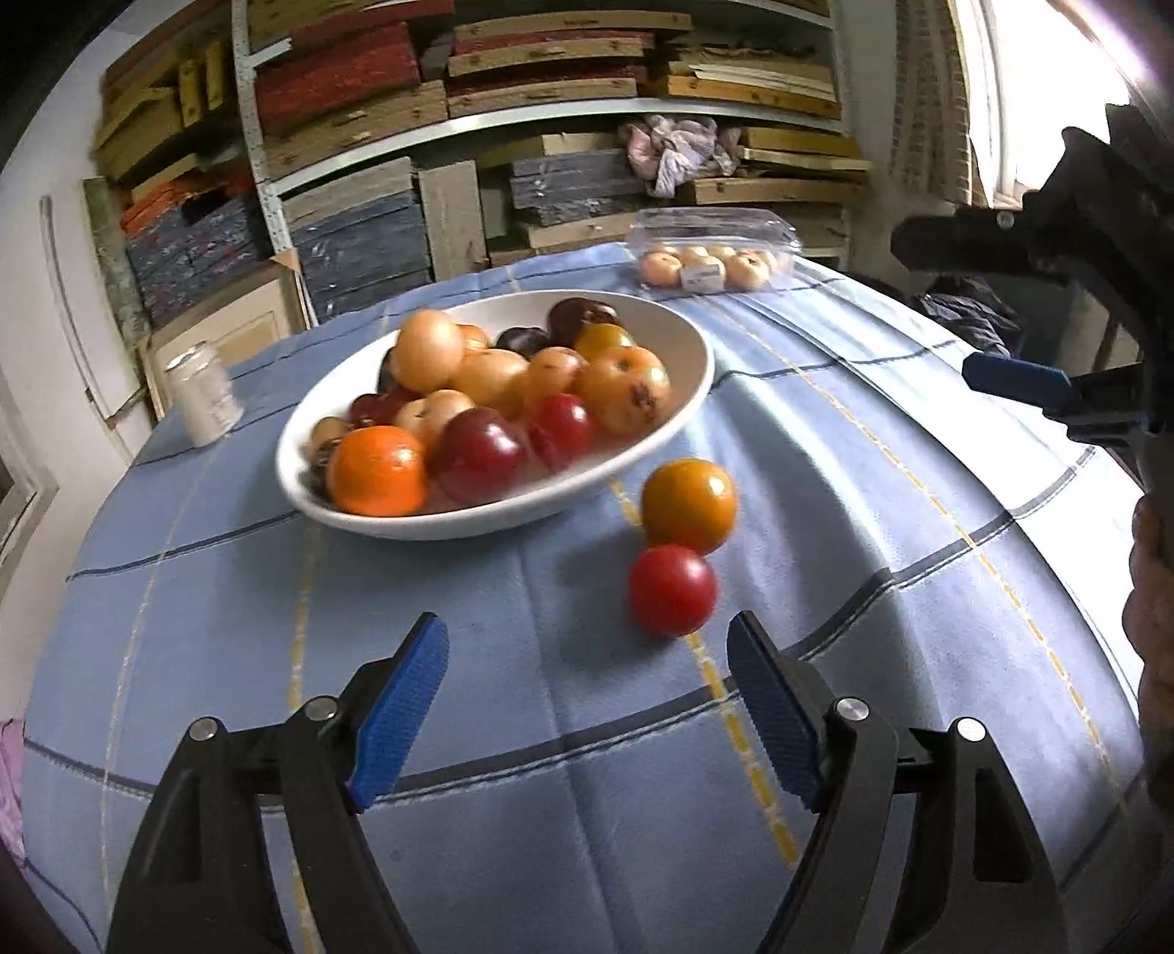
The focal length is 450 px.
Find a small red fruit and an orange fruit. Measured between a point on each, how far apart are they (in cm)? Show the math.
Small red fruit: at (672, 589), depth ≈ 13.7 cm
Orange fruit: at (688, 505), depth ≈ 15.3 cm
Difference across the image ≈ 2.7 cm
Depth difference = 15.3 - 13.7 = 1.6 cm
Distance = √(difference across the image² + depth difference²) = √(2.7² + 1.6²) = 3.1 cm
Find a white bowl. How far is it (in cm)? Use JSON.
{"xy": [665, 340], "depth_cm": 26.6}
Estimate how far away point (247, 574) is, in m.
0.19
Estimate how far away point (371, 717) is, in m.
0.07
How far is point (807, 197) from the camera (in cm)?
107.2
